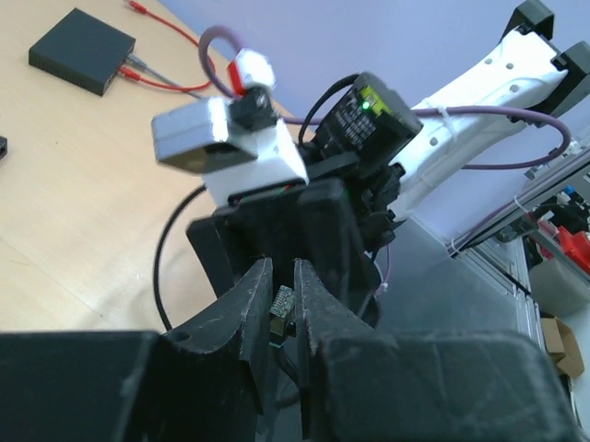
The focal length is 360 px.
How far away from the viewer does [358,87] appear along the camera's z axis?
9.46 inches

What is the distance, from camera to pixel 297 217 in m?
0.20

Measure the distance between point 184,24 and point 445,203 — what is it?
0.70m

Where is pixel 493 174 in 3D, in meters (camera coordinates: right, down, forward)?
(0.407, -0.108, 0.743)

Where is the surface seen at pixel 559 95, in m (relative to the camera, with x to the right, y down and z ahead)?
(0.241, -0.121, 0.328)

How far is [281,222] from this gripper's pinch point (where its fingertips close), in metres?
0.06

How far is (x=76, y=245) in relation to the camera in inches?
15.61

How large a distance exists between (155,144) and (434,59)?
2.102 ft

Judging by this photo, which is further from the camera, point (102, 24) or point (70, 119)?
point (102, 24)

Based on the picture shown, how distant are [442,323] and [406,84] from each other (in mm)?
466

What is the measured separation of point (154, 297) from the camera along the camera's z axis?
0.41 metres

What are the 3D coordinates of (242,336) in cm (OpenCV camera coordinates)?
(-1.2, 2.4, 7.9)

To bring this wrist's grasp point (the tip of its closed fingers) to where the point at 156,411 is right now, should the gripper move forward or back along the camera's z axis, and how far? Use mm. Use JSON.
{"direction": "back", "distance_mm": 108}

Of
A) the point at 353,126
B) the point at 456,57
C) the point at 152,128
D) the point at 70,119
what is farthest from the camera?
the point at 456,57

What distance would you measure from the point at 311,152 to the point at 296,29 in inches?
22.10

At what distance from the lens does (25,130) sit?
439mm

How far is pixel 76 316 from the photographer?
14.15 inches

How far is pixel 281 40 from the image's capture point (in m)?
0.74

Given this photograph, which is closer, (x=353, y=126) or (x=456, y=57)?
(x=353, y=126)

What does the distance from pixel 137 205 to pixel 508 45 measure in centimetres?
44.5

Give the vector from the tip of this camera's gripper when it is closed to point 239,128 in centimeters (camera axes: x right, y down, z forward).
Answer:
(-2.3, -6.5, 2.9)

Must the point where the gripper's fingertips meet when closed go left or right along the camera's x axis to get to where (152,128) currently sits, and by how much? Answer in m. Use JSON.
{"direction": "left", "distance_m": 0.065}

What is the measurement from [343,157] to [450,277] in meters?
0.63

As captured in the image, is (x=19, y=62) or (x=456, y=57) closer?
(x=19, y=62)

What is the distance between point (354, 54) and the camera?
70.6 cm

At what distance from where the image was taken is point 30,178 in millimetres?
411

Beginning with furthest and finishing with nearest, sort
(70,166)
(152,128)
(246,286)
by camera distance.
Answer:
(70,166), (152,128), (246,286)
